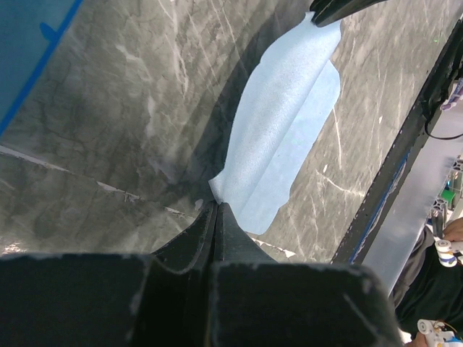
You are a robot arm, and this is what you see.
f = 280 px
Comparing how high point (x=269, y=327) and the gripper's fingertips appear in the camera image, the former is lower.
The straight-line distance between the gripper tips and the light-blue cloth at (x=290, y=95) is 7.4 cm.
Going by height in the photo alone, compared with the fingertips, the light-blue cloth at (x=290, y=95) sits higher.
